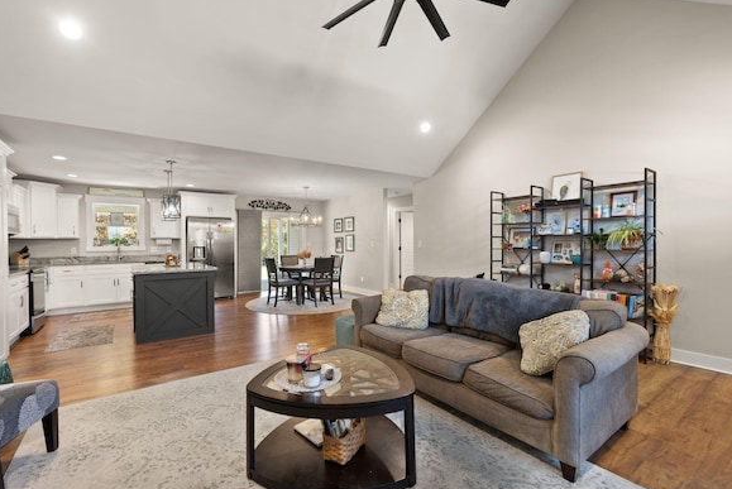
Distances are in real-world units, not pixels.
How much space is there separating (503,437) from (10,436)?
269 centimetres

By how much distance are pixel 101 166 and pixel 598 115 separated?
22.2 feet

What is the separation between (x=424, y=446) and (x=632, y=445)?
1282 millimetres

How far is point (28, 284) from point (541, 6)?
7510mm

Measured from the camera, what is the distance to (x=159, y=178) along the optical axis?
616cm

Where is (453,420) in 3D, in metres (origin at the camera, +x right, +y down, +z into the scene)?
(0.60, 1.22, 2.44)

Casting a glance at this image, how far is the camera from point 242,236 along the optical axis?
835 cm

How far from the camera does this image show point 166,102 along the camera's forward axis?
134 inches

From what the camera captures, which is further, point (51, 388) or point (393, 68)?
point (393, 68)

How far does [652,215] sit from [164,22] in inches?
200

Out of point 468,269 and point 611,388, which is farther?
point 468,269

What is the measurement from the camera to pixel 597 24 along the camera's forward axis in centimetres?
424

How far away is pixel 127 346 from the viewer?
411 cm

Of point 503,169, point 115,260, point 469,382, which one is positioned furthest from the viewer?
point 115,260

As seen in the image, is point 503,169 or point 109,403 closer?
point 109,403

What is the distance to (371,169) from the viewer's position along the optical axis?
5500 mm

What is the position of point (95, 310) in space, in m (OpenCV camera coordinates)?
(-4.93, 1.20, 6.24)

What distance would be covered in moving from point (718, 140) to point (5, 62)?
6257 millimetres

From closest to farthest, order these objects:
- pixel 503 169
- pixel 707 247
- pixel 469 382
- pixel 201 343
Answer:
1. pixel 469 382
2. pixel 707 247
3. pixel 201 343
4. pixel 503 169

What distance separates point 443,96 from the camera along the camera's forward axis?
15.8ft

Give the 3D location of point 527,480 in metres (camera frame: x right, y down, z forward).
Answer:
(0.83, 1.22, 1.83)

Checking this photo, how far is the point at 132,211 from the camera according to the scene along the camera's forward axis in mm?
7064

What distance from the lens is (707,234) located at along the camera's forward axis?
3525 mm
